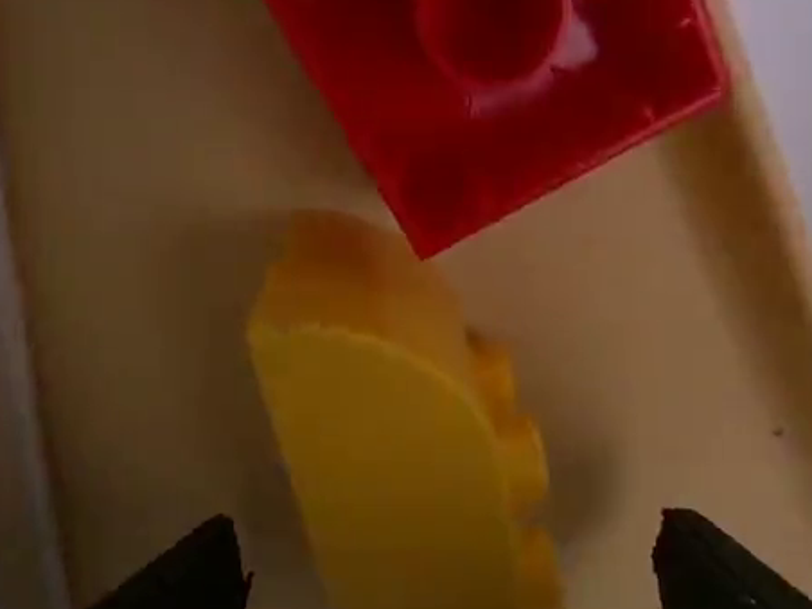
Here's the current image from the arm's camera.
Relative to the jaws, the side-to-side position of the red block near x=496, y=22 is 0.4 centimeters right.
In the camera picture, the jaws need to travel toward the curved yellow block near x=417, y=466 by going up.
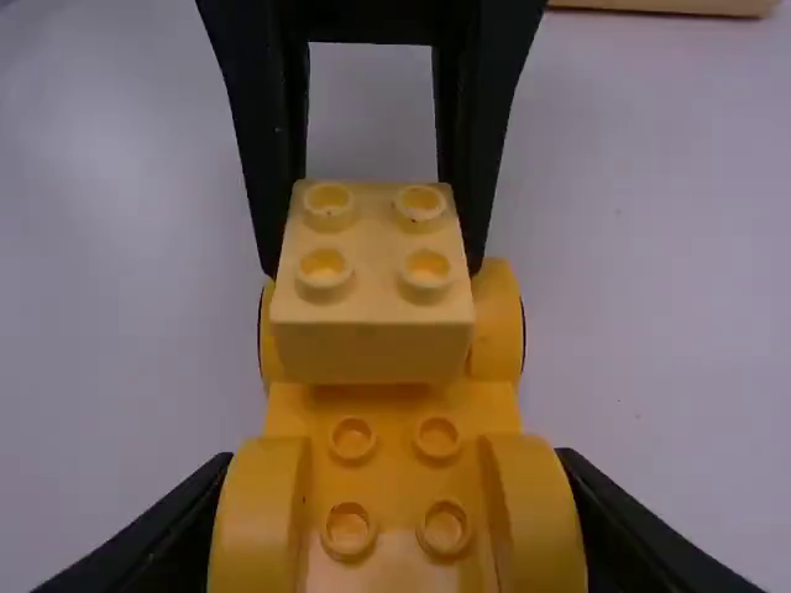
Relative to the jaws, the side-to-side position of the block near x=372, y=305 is 0.5 centimeters left.
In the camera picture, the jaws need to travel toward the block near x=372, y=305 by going up.
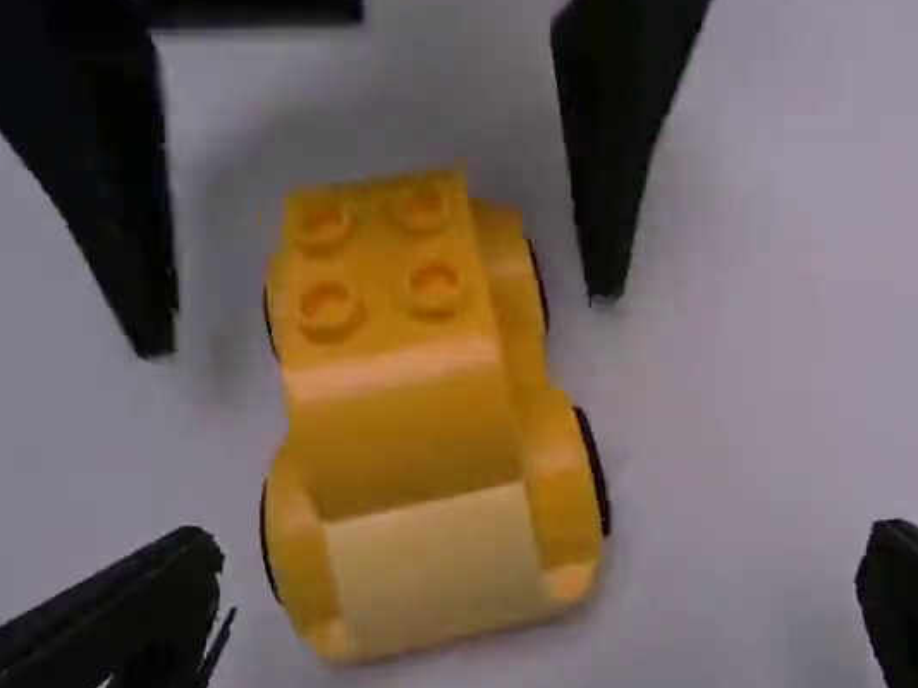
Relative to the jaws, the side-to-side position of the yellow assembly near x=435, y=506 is 1.7 centimeters left.
